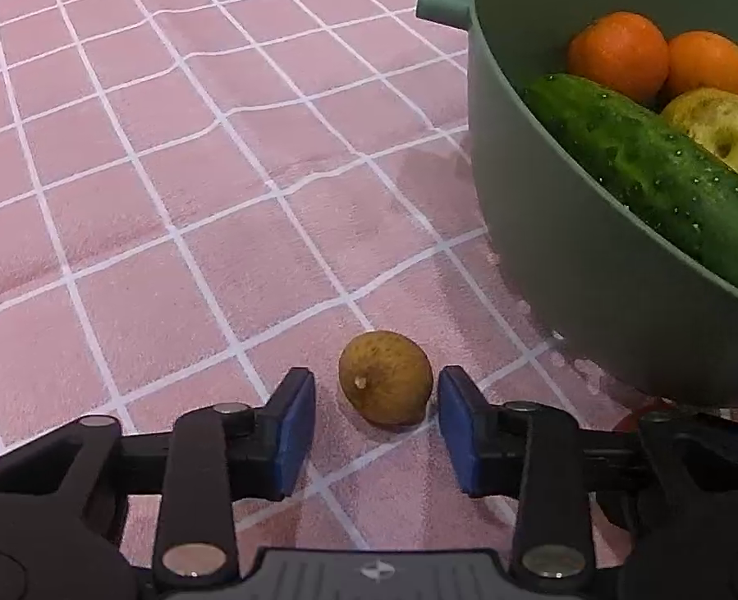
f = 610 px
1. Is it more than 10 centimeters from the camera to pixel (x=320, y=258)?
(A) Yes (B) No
(A) Yes
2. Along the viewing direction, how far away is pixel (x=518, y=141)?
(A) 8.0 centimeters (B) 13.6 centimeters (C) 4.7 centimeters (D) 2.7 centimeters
(B) 13.6 centimeters
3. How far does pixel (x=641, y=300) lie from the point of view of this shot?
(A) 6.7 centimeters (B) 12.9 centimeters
(B) 12.9 centimeters
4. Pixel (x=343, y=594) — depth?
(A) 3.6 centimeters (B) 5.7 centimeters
(B) 5.7 centimeters
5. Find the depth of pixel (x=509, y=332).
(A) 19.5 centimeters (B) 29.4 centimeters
(A) 19.5 centimeters
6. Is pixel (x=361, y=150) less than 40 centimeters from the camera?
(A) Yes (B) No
(A) Yes
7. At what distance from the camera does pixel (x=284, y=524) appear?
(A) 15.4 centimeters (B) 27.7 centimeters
(A) 15.4 centimeters
